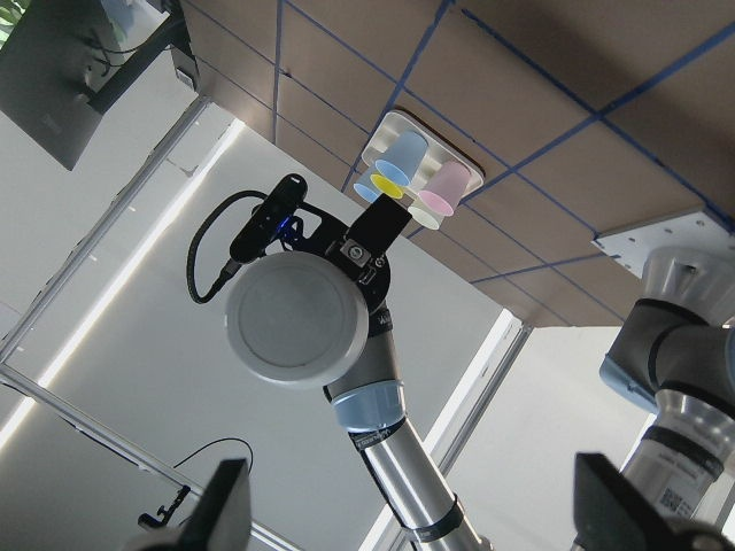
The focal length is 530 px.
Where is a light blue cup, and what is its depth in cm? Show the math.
Pixel: (399, 163)
Edge pixels: (388, 178), (418, 133)
Apparent size = √((418 - 388)² + (178 - 133)²) = 54 px
Actual size ≈ 9.8 cm
Depth = focal length × actual size / apparent size = 530 × 9.8 / 54 = 96.2 cm
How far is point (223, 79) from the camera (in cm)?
133.7
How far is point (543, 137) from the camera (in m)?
0.779
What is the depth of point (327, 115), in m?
1.158
